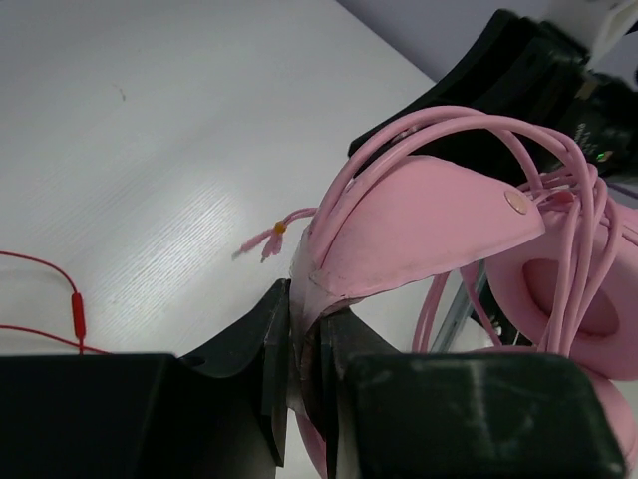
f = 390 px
Measured from the camera, the point at [179, 28] is 22.1 in away.
Measured from the camera, the point at [3, 216] is 15.1 in away.
Measured from the camera, the point at [458, 210] is 4.6 in away.
Measured from the camera, the point at [160, 305] is 15.9 in away.
Measured from the camera, the point at [117, 261] is 16.0 in away.
Measured from the camera, the point at [266, 272] is 18.2 in away.
The camera is separated from the point at [532, 67] by 7.5 in.
A string stretched from the point at [160, 305] to the point at [3, 216] would measure 7.0 in.
